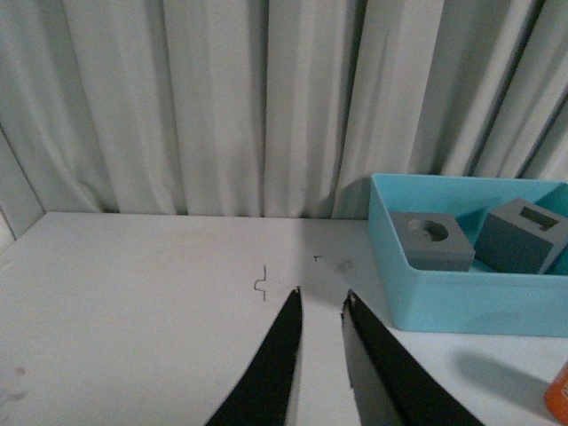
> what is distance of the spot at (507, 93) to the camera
20.2 inches
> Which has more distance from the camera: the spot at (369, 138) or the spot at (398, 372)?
The spot at (369, 138)
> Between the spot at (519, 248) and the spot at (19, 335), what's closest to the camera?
The spot at (19, 335)
